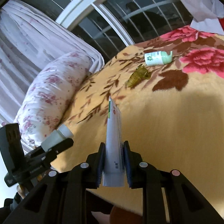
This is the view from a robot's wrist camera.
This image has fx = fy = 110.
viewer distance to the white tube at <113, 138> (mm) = 115
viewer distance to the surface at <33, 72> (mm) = 804
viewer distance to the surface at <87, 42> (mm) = 727
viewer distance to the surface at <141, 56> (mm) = 431
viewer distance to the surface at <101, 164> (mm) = 86
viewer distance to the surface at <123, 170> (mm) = 95
